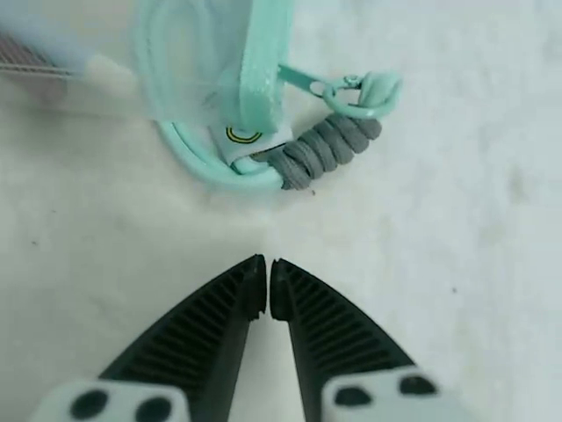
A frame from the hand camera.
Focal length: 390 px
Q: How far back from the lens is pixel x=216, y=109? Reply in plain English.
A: The distance between the camera and pixel x=216, y=109 comes out to 14.9 cm.
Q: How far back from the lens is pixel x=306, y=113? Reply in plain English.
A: The distance between the camera and pixel x=306, y=113 comes out to 15.4 cm.
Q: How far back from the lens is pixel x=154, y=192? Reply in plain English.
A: The distance between the camera and pixel x=154, y=192 comes out to 15.0 cm.
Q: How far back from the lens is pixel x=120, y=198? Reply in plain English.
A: The distance between the camera and pixel x=120, y=198 comes out to 14.9 cm.
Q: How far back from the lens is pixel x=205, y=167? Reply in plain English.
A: The distance between the camera and pixel x=205, y=167 comes out to 14.8 cm.
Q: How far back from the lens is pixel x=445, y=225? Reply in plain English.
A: The distance between the camera and pixel x=445, y=225 comes out to 15.0 cm.
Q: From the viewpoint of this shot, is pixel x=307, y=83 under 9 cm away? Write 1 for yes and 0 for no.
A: 0
